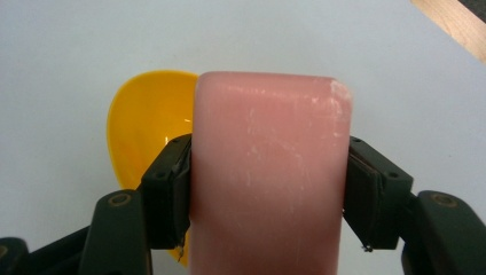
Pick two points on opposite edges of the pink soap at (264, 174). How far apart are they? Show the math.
Physical size ≈ 4.3 cm
Endpoints: (192, 172), (344, 178)
Size in pixels = √((344 - 192)² + (178 - 172)²) = 152 px
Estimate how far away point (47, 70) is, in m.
0.171
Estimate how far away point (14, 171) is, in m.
0.157
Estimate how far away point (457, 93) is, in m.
0.191
